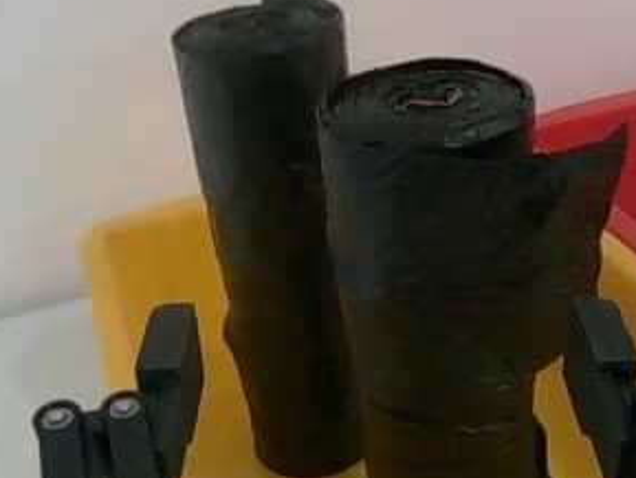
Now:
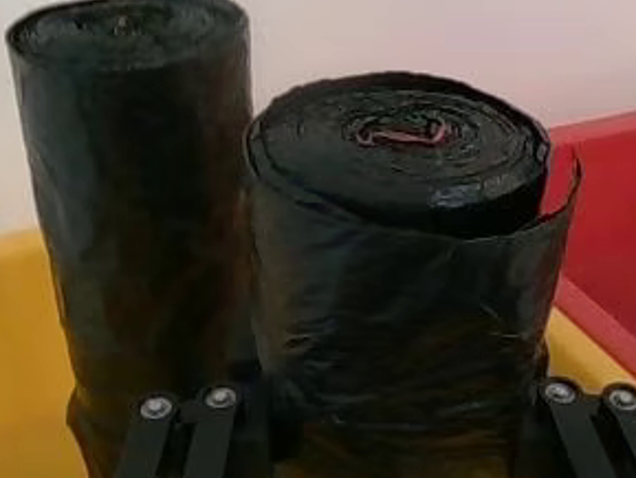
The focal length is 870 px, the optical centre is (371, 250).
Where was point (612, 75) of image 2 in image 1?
out of view
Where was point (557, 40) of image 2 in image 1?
[627, 16]
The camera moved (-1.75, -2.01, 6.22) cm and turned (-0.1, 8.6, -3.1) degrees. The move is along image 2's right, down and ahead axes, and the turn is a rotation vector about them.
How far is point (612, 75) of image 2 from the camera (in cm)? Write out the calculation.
In image 1: out of view, so can't triangulate
Estimated depth ≈ 46.0 cm
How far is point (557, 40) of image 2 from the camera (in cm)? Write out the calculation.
In image 1: (627, 16)
Lens distortion: small
Corrected for the turn = (627, 16) rotated by (0.1, -8.6, 3.1) degrees = (502, 32)
Shift in x = 502 - 557 = -55 px
Pixels from centre = 502 - 371 = 131 px
Depth = (focal length × move right - pixels from centre × move ahead) / shift = (870 × (-1.75) - 131 × 6.22) / (-55) = (-1522.5 - 814.82) / (-55) = -2337.32 / (-55) = 42.5 cm
